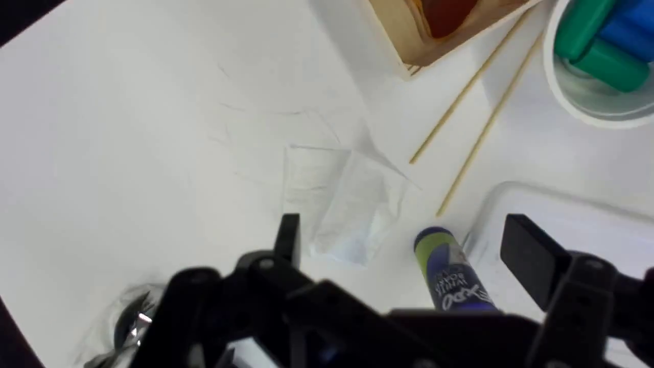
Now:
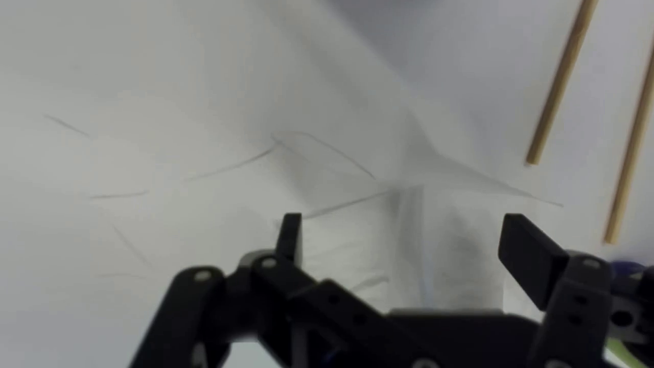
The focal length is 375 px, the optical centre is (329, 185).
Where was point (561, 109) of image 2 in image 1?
[433, 143]
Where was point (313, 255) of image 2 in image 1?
[300, 166]
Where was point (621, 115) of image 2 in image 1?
[460, 157]
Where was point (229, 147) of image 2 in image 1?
[282, 104]
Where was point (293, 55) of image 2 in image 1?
[323, 77]
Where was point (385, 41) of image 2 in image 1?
[363, 85]
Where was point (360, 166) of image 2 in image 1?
[334, 134]
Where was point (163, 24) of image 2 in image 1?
[276, 47]
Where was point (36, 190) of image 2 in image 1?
[199, 92]
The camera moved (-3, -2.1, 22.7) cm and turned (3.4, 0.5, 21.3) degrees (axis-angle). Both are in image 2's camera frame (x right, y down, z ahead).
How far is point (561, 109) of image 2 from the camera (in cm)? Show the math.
Same point in image 1: (433, 143)
Lens distortion: small
With the camera's turn undone = (433, 143) rotated by (-3.4, -0.5, -21.3) degrees = (411, 131)
Parallax in x = 411 − 561 = -150 px
Pixels from centre = 411 − 329 = 82 px
Depth = (focal length × move right − pixels from centre × move ahead) ÷ parallax = (375 × (-3) − 82 × 22.7) ÷ (-150) = (-1125 − 1861.4) ÷ (-150) = -2986.4 ÷ (-150) = 19.9 cm
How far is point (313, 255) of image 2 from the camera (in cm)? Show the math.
Same point in image 1: (300, 166)
Lens distortion: small
With the camera's turn undone = (300, 166) rotated by (-3.4, -0.5, -21.3) degrees = (296, 200)
Parallax in y = 200 − 255 = -55 px
Pixels from centre = 200 − 185 = 15 px
Depth = (focal length × move down − pixels from centre × move ahead) ÷ parallax = (375 × (-2.1) − 15 × 22.7) ÷ (-55) = (-787.5 − 340.5) ÷ (-55) = -1128 ÷ (-55) = 20.5 cm
